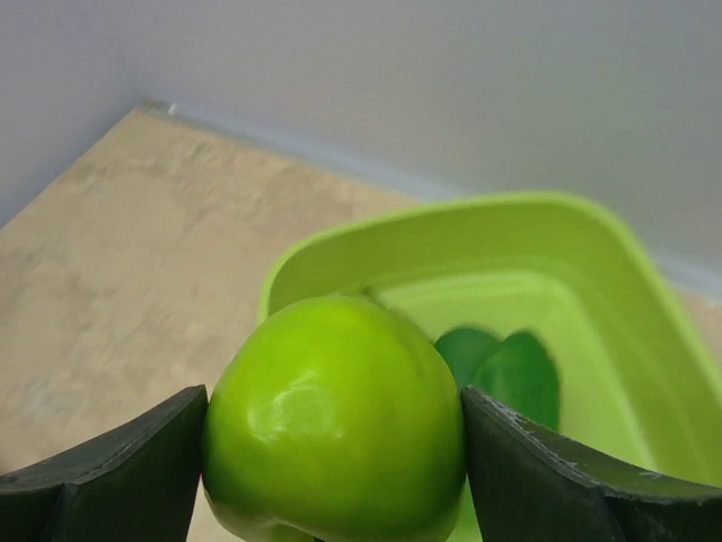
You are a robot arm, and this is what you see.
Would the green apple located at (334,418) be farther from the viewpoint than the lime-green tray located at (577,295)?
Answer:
no
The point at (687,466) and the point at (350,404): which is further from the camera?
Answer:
point at (687,466)
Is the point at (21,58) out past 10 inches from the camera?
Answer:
yes
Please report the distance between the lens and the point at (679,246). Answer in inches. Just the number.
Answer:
16.2
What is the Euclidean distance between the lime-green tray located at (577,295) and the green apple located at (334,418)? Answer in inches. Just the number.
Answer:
14.1
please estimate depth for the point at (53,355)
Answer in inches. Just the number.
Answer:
17.8
